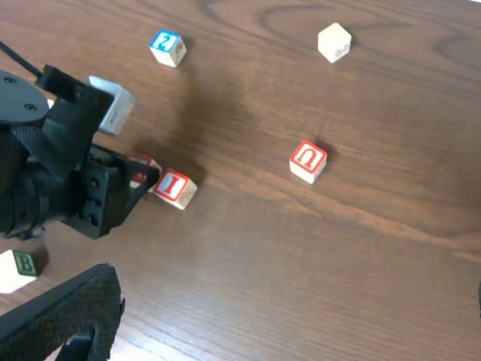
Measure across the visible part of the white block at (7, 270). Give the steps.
Actual size ≈ 3.6 cm
Edge pixels: (0, 255), (16, 288)
Apparent size = √((16 - 0)² + (288 - 255)²) = 37 px
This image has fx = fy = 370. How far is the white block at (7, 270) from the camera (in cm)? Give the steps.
Distance from the camera = focal length × actual size / apparent size = 370 × 3.6 / 37 = 36.0 cm
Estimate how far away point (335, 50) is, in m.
0.46
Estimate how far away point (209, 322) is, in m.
0.36
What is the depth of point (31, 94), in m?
0.24
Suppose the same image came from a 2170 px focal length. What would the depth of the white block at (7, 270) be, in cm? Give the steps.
Distance from the camera = focal length × actual size / apparent size = 2170 × 3.6 / 37 = 211.1 cm
